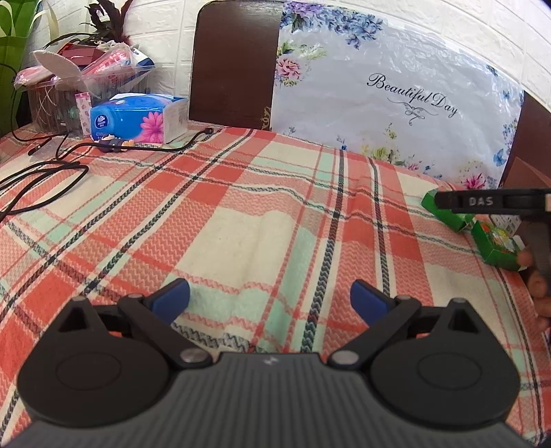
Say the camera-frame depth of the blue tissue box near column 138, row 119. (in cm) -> Roughly 29.7 cm from the viewpoint.
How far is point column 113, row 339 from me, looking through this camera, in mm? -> Looks like 59 mm.
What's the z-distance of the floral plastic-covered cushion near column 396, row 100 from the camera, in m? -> I'd say 0.348 m.
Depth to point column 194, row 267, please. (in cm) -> Roughly 16.5 cm from the viewpoint.
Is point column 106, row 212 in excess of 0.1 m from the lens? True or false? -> true
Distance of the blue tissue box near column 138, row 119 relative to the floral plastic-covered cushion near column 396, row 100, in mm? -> That's roughly 394 mm.
